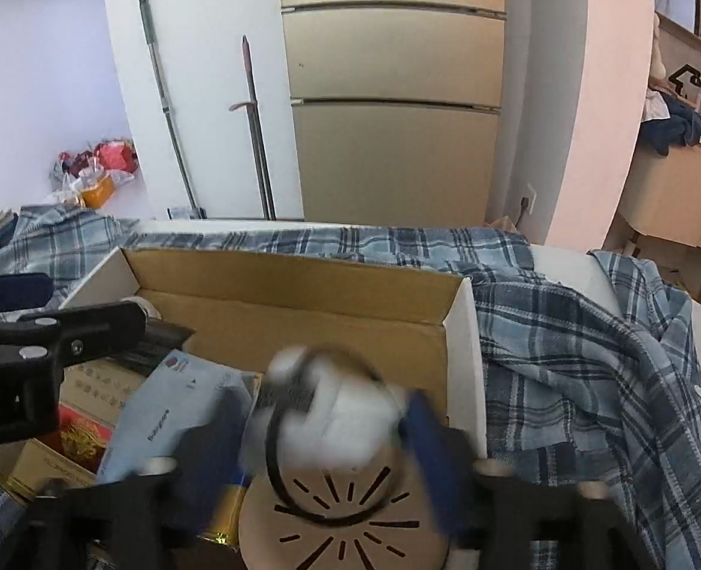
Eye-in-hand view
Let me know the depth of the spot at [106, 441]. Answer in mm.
130 mm.

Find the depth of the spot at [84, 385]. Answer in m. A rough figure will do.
I'd say 0.14 m.

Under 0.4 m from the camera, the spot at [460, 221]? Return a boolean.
False

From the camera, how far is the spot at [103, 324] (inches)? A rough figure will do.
Somewhere near 4 in.

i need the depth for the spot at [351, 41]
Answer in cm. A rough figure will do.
About 73 cm from the camera.

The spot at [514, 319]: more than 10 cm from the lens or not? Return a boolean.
True

